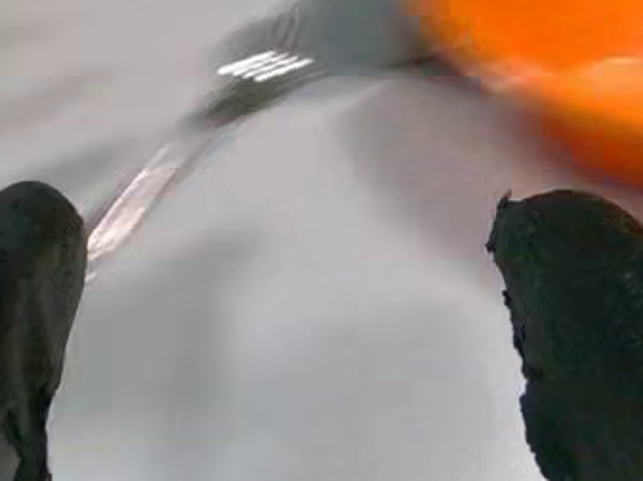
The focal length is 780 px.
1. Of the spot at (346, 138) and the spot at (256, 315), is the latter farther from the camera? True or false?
False
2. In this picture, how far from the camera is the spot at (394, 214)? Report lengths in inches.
Around 11.5 inches.
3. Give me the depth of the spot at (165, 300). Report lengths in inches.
I'd say 10.4 inches.
